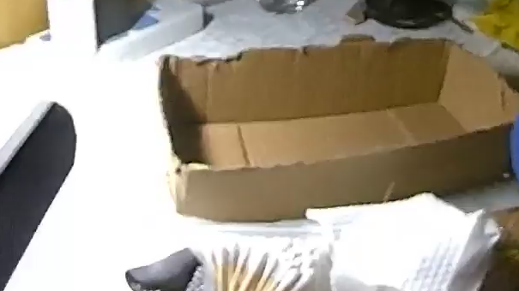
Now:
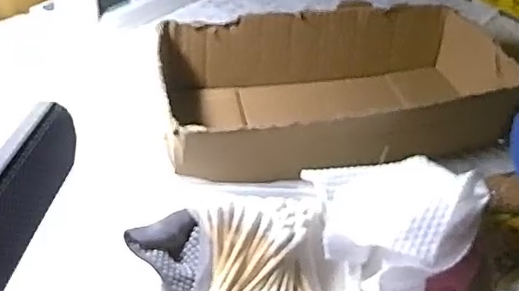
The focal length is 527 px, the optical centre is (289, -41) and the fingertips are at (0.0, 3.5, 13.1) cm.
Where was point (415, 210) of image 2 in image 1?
[424, 250]
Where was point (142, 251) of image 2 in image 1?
out of view
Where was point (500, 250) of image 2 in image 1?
[509, 286]
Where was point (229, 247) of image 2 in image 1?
[234, 288]
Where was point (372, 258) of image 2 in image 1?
out of view
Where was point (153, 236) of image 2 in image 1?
[155, 276]
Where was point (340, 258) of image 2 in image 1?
out of view
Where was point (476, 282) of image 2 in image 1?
out of view
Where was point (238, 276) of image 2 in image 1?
out of view
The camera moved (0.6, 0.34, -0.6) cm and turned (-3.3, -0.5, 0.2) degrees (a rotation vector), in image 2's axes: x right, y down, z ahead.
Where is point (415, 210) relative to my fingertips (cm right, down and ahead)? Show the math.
In image 1: (424, 250)
Lens distortion: too large to triangulate
Depth by eye: about 23.9 cm
Right of the camera: about 6.3 cm
Down from the camera: about 12.7 cm
Offset = (right, down, depth) - fingertips = (6.3, 12.7, 23.9) - (0.0, 3.5, 13.1) = (6.3, 9.2, 10.8) cm
Is that point where the fingertips would close? no
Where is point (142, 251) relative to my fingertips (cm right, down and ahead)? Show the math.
In image 1: out of view, so can't triangulate
Depth by eye: about 23.5 cm
Right of the camera: about -7.6 cm
Down from the camera: about 15.2 cm
Offset = (right, down, depth) - fingertips = (-7.6, 15.2, 23.5) - (0.0, 3.5, 13.1) = (-7.6, 11.7, 10.4) cm
Is that point where the fingertips would close? no
